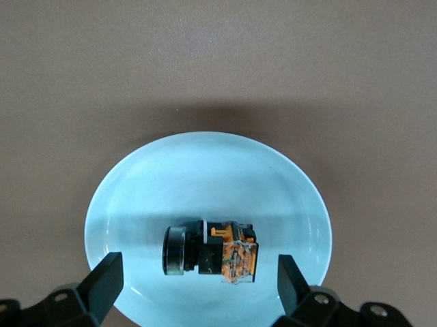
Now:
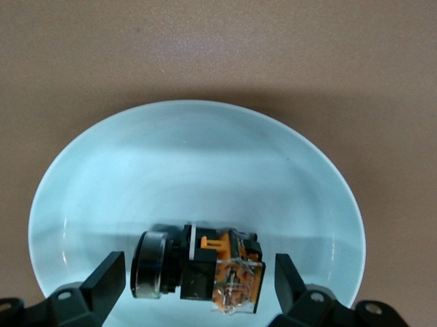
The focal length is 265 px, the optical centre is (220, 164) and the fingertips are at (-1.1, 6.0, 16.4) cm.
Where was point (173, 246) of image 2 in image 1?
[191, 236]
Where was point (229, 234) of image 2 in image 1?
[231, 225]
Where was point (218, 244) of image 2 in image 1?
[224, 232]
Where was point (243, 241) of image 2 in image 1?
[242, 230]
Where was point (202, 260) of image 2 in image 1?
[213, 243]
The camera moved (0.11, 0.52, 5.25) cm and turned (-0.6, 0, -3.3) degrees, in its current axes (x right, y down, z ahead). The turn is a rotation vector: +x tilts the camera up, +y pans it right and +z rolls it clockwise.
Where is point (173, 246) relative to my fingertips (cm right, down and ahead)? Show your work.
In image 1: (191, 236)
Lens distortion: small
Without the rotation = (191, 236) rotated by (0.6, 0, 3.3) degrees = (187, 231)
Parallax in y = 231 - 246 = -15 px
Pixels from centre = 231 - 164 = 67 px
Depth = (focal length · move down - pixels from centre · move ahead) / parallax = (265 · 0.52 - 67 · 5.25) / (-15) = (137.8 - 351.75) / (-15) = -213.95 / (-15) = 14.3 cm
Right of the camera = (x - centre x) · depth / focal length = (173 - 220) · 14.3 / 265 = -2.5 cm
Down from the camera = (y - centre y) · depth / focal length = (246 - 164) · 14.3 / 265 = 4.4 cm
From the fingertips = (right, down, depth) - fingertips = (-2.5, 4.4, 14.3) - (-1.1, 6.0, 16.4) = (-1.4, -1.6, -2.1) cm
If I closed now, would that point be between the fingertips? maybe
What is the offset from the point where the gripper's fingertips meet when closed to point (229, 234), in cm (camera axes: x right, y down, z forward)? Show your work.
In image 1: (231, 225)
Lens distortion: small
Without the rotation = (231, 225) rotated by (0.6, 0, 3.3) degrees = (228, 223)
Parallax in y = 223 - 234 = -11 px
Pixels from centre = 223 - 164 = 59 px
Depth = (focal length · move down - pixels from centre · move ahead) / parallax = (265 · 0.52 - 59 · 5.25) / (-11) = (137.8 - 309.75) / (-11) = -171.95 / (-11) = 15.6 cm
Right of the camera = (x - centre x) · depth / focal length = (229 - 220) · 15.6 / 265 = 0.5 cm
Down from the camera = (y - centre y) · depth / focal length = (234 - 164) · 15.6 / 265 = 4.1 cm
From the fingertips = (right, down, depth) - fingertips = (0.5, 4.1, 15.6) - (-1.1, 6.0, 16.4) = (1.6, -1.9, -0.8) cm
If I closed now, would that point be between the fingertips? no
